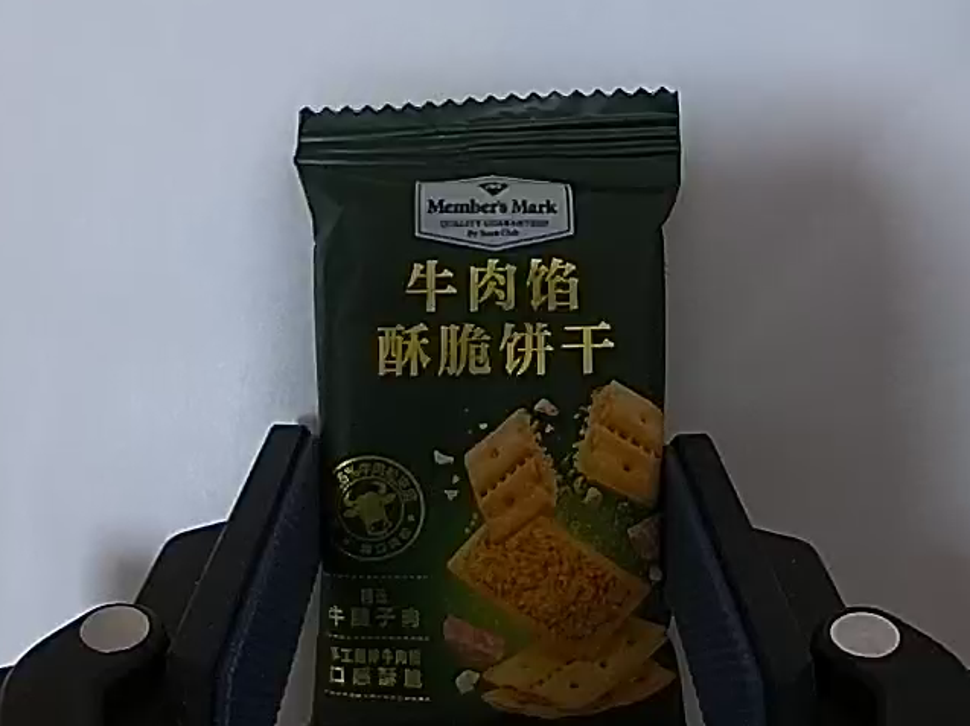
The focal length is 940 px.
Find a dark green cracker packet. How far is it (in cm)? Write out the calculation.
Pixel: (489, 241)
Edges: (323, 450), (661, 444)
Size in the image = √((661 - 323)² + (450 - 444)²) = 338 px
Real size ≈ 4.2 cm
Depth = focal length × real size / size in the image = 940 × 4.2 / 338 = 11.7 cm
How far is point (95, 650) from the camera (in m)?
0.075
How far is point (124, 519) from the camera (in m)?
0.119
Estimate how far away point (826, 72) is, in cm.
13.4
